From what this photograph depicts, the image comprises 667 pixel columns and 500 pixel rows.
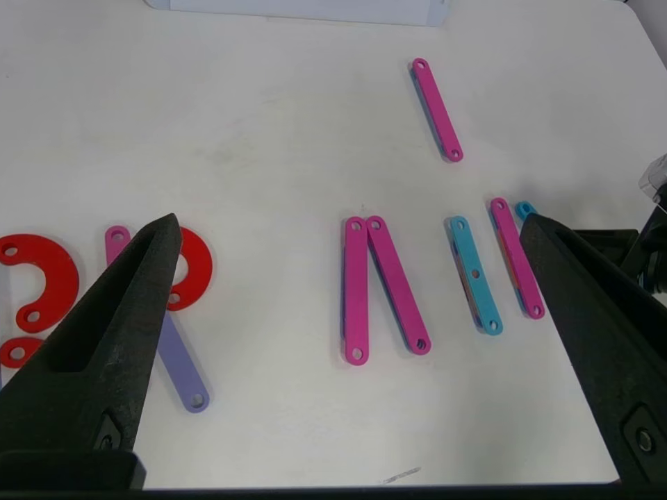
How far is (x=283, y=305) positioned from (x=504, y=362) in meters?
0.214

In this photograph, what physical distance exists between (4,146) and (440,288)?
1.248ft

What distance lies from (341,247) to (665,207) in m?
0.272

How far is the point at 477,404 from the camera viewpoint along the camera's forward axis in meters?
0.395

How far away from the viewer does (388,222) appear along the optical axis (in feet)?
1.399

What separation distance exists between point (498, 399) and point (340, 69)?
0.360 m

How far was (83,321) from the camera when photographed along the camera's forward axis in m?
0.081

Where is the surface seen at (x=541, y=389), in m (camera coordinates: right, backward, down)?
(0.194, -0.423, 0.130)

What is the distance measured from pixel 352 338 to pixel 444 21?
16.71 inches

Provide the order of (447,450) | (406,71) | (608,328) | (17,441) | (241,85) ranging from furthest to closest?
(406,71), (241,85), (447,450), (608,328), (17,441)

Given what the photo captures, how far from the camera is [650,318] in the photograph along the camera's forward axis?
86 millimetres

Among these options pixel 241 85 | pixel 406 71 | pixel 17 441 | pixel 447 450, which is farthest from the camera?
pixel 406 71

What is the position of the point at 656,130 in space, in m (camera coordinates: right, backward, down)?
(0.450, -0.632, -0.167)

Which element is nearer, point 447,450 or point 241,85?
point 447,450

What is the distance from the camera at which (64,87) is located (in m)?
0.362

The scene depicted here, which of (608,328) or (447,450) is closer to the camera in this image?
(608,328)

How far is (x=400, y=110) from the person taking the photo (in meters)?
0.481

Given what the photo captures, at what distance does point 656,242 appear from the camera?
0.383 meters

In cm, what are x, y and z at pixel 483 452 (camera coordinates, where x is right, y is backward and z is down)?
(12.7, -38.2, 17.1)

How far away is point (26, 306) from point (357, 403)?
251 millimetres

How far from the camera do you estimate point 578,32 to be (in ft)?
2.141

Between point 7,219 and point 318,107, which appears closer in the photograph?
point 7,219

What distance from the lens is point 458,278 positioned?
0.433 metres
